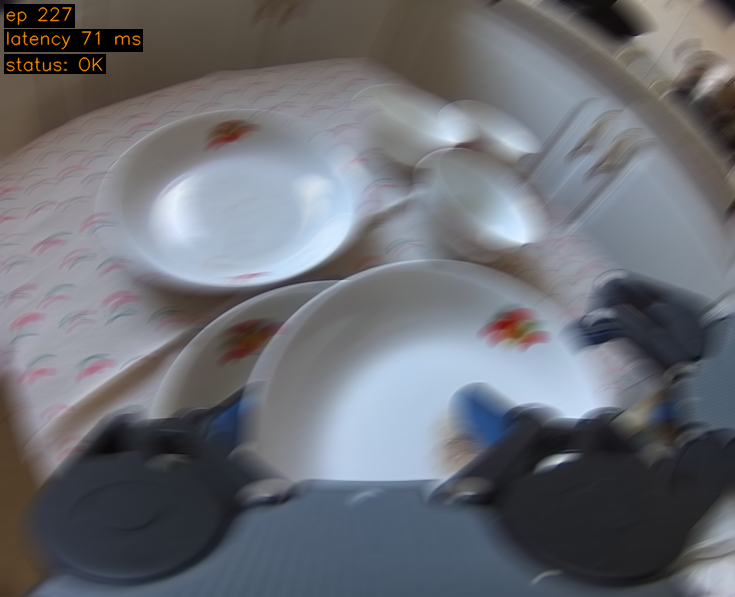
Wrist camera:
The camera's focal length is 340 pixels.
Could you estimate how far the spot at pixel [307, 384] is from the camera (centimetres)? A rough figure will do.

14 cm

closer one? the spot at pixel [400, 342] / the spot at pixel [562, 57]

the spot at pixel [400, 342]

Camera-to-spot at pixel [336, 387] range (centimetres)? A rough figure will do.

15 cm

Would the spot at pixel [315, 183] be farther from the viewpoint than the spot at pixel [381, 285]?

yep

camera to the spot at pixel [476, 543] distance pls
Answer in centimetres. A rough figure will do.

4 cm

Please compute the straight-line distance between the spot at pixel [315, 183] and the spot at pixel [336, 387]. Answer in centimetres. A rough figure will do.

18 cm

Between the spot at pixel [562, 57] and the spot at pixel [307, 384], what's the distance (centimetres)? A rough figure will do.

83 cm

